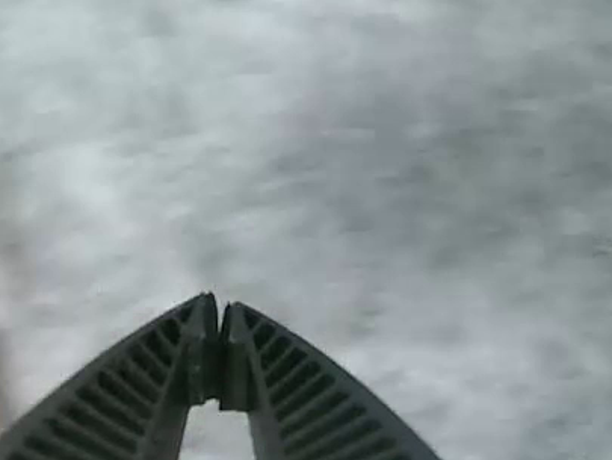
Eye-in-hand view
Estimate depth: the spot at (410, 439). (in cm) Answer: 9.4
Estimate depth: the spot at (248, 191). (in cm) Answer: 15.1
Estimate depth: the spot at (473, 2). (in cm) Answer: 14.5
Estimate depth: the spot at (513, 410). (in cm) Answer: 16.1
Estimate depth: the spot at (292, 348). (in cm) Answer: 11.2
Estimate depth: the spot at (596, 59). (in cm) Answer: 14.7
